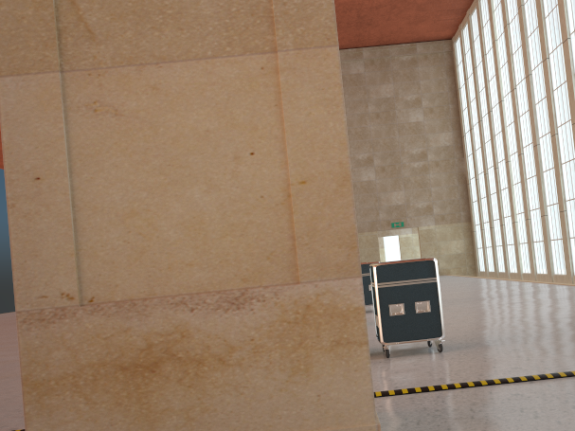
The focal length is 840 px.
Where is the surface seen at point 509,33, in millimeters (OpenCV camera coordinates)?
(11856, -9738, 44194)

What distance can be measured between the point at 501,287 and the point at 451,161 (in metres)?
29.1

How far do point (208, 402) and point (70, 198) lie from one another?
2.16m

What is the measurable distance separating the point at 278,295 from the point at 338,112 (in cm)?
170

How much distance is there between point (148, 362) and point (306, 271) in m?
1.58

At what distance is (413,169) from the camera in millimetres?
61268

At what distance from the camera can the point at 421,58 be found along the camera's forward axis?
203 feet

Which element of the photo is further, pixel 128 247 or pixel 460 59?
pixel 460 59

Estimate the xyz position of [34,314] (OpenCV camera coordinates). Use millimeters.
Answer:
(-2186, 864, 7454)

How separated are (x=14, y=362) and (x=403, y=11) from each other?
39.4 m

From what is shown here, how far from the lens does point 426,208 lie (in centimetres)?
6105

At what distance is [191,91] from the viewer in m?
7.54

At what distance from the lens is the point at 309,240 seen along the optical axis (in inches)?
291

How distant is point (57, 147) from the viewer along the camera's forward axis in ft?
24.7

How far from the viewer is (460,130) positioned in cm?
6126

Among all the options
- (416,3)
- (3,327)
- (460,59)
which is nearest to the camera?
(3,327)

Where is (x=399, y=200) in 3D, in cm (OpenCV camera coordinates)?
(822, -111, 6119)

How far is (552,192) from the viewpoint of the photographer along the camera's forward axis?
128 ft

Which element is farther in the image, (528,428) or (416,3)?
(416,3)

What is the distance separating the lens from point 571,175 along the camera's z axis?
117 feet

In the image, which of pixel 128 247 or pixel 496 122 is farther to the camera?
pixel 496 122

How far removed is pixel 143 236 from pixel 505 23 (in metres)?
40.7

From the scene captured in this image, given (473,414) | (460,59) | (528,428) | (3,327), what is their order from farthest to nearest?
(460,59) > (3,327) > (473,414) > (528,428)
